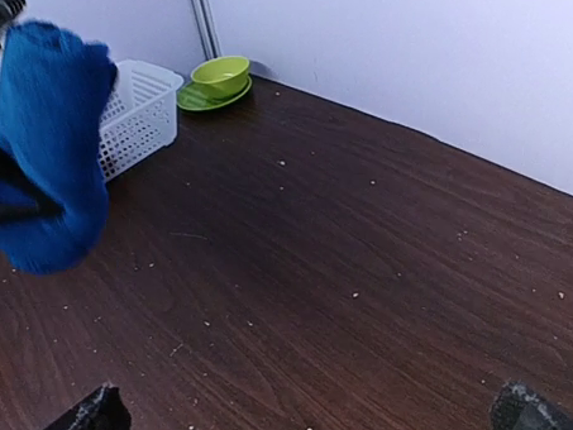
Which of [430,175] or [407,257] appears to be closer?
[407,257]

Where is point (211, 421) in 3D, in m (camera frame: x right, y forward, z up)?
(-0.070, 0.365, -0.192)

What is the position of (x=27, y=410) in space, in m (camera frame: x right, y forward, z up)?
(-0.289, 0.387, -0.221)

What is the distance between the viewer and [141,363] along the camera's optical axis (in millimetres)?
420

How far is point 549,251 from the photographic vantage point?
1.408 ft

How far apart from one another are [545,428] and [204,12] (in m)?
0.939

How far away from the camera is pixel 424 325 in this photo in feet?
1.315

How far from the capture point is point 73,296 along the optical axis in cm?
49.9

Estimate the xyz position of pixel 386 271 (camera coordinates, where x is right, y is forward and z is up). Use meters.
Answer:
(0.108, 0.457, -0.062)

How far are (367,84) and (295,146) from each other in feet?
0.501

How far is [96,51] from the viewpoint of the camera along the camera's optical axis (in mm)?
178

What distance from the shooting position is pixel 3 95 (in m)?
0.175

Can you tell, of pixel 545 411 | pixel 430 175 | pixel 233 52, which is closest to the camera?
pixel 545 411

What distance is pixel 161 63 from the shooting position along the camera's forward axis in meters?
0.864

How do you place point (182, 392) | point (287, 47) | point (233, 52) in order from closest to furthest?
point (182, 392) < point (287, 47) < point (233, 52)

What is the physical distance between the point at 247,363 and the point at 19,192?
27.3 centimetres

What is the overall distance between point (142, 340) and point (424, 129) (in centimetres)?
48.5

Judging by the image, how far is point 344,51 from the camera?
0.641m

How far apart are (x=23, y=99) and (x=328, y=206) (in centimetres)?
41.3

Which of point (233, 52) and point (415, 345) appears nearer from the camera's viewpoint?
point (415, 345)

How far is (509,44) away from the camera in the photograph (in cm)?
43.5

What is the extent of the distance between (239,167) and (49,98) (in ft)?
1.510

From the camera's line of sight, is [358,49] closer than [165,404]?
No
